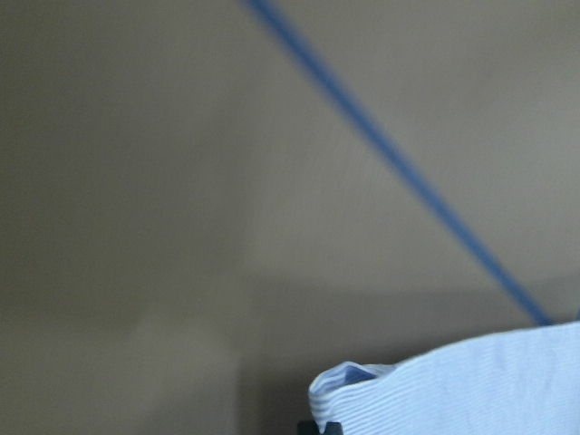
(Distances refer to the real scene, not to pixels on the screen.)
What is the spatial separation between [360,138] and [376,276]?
72 mm

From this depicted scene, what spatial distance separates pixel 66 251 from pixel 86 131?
46mm

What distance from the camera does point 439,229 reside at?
237mm

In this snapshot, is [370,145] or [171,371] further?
[370,145]

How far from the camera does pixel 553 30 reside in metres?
0.273

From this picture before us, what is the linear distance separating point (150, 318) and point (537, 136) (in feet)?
0.835

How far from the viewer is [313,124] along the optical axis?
0.198 m

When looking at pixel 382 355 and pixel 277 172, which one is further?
pixel 382 355

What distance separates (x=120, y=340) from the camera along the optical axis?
17.0 centimetres

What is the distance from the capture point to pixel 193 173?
177mm

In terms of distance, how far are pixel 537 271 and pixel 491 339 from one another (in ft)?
0.215

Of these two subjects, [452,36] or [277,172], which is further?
[452,36]

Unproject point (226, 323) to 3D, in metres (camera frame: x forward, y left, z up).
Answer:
(0.188, 0.029, -0.046)

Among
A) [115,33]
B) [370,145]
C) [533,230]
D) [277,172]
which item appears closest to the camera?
[115,33]

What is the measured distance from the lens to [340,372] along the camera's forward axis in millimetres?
196

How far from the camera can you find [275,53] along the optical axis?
0.614 ft

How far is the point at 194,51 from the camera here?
6.89 inches

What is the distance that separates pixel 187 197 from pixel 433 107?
0.142 meters

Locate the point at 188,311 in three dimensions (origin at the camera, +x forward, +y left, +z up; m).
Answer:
(0.181, 0.044, -0.039)

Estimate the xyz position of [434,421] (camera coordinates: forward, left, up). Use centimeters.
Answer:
(23.1, -7.9, -11.1)

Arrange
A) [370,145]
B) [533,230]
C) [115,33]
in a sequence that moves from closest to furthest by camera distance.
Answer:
[115,33]
[370,145]
[533,230]

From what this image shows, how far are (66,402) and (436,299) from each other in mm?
188

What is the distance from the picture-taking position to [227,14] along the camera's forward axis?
0.178m
